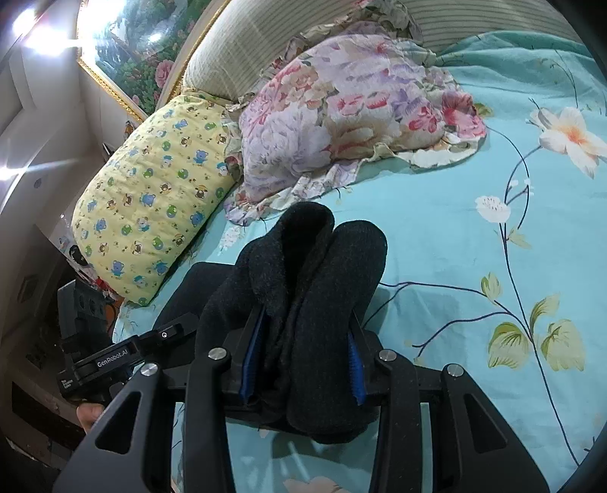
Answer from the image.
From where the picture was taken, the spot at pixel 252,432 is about 16.8 centimetres away.
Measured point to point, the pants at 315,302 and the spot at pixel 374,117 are 24.9 centimetres apart.
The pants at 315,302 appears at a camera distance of 10.3 centimetres.
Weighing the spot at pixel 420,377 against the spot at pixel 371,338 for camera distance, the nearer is the spot at pixel 420,377.
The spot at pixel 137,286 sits 41.1 centimetres from the camera.
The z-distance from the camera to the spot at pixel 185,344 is 19.7 centimetres.
